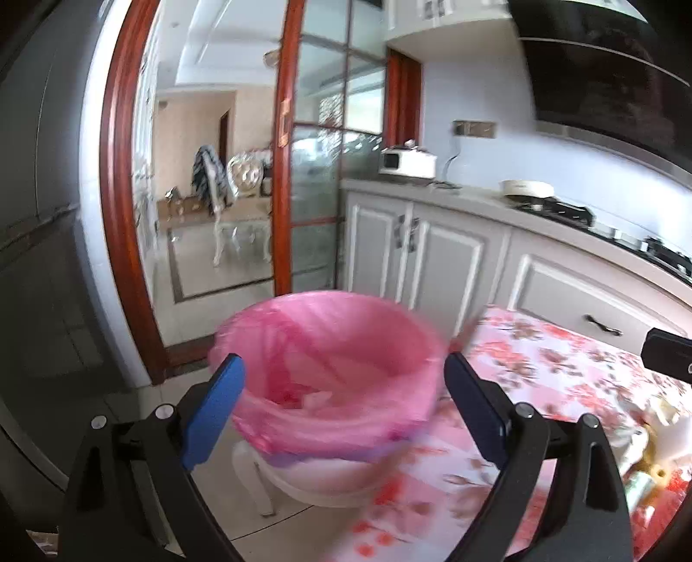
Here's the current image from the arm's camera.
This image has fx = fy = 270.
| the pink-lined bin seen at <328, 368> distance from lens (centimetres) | 39.5 |
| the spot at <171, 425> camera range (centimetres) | 6.0 |
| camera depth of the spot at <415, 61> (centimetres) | 115.1 |
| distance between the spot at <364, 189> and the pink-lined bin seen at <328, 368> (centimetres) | 85.2 |
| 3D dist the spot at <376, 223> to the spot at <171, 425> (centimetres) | 106.8 |
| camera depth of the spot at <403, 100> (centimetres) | 129.1 |
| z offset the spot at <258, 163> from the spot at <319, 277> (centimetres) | 168.9 |
